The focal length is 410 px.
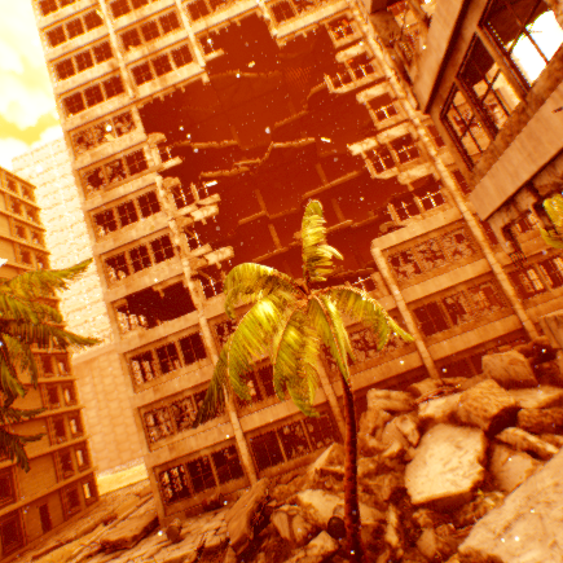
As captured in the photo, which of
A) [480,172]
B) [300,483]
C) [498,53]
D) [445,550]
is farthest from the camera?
[300,483]

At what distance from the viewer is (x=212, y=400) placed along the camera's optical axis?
11.1 metres

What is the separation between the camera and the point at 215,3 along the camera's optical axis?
2632cm

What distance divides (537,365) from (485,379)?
2809 mm

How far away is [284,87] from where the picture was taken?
30176 mm

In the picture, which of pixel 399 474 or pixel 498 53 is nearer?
pixel 498 53

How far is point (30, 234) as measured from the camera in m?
45.6

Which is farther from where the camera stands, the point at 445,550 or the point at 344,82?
the point at 344,82

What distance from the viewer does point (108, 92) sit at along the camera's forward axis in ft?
92.6

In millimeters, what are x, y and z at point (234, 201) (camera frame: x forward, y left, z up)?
(31843, 3698, 6386)

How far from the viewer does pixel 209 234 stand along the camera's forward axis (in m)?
34.0

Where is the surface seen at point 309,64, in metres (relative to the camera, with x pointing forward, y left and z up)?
(28.74, -2.01, 15.76)

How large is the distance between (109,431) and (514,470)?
68.3m

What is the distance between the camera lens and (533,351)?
17.4 m

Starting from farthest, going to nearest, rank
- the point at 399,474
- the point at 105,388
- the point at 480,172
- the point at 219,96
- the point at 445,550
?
the point at 105,388
the point at 219,96
the point at 399,474
the point at 445,550
the point at 480,172

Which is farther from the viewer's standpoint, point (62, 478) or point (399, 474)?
point (62, 478)

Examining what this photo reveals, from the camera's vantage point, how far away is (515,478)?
12.1 meters

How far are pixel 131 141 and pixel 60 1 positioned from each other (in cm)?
1375

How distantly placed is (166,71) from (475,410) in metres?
28.1

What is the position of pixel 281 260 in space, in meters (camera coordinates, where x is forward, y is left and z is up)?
(30.00, 0.06, 1.63)

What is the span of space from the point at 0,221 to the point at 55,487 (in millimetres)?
26083

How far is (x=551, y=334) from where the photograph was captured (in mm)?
8694

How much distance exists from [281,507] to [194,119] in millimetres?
26091
